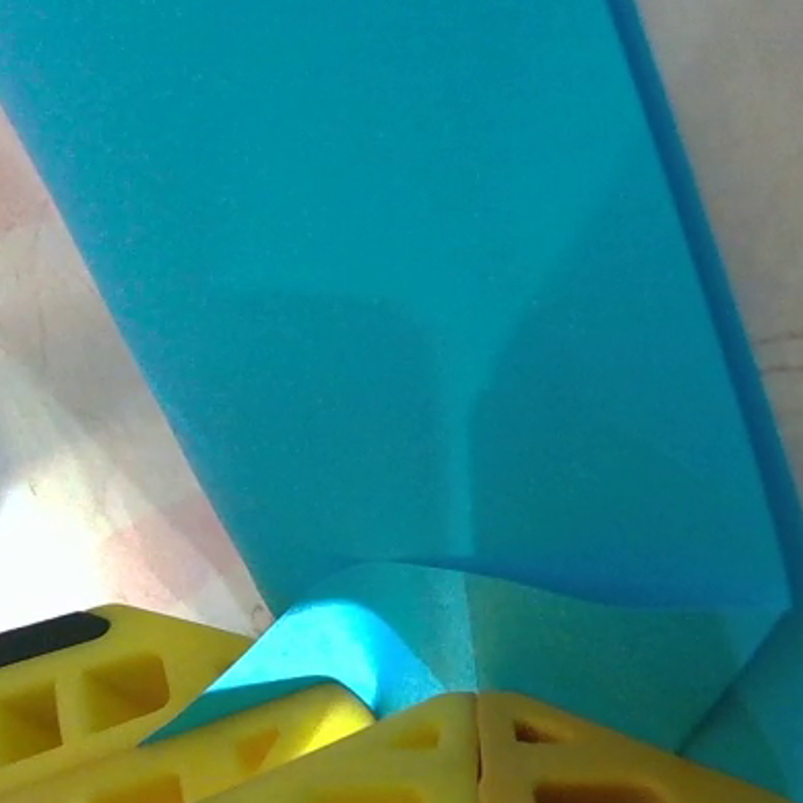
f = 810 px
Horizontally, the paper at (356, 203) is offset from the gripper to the left.
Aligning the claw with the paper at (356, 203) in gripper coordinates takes 0.5 inches left and 2.3 inches up.
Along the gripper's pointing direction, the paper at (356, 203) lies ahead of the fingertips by 0.2 inches.
